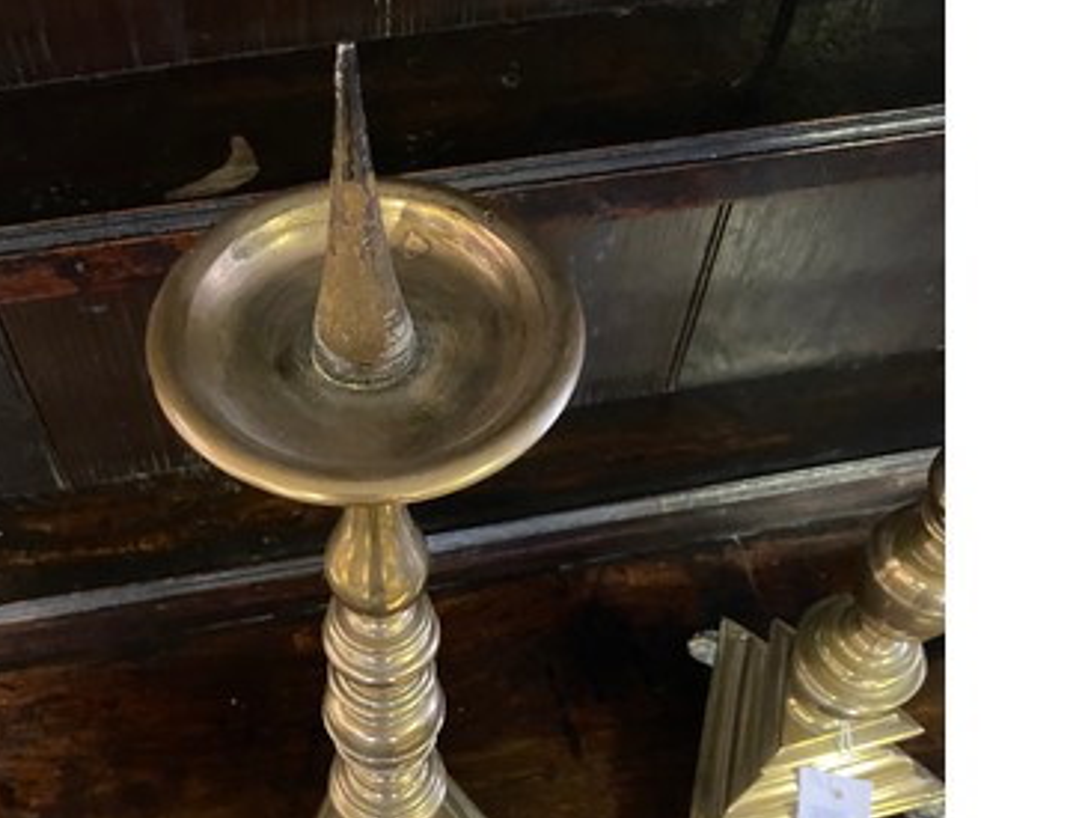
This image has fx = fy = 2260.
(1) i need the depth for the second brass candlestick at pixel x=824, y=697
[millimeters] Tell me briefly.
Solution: Roughly 1053 millimeters.
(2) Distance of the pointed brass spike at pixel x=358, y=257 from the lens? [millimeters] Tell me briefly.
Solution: Looks like 728 millimeters.
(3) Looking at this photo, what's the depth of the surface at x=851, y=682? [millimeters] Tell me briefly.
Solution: Approximately 1041 millimeters.
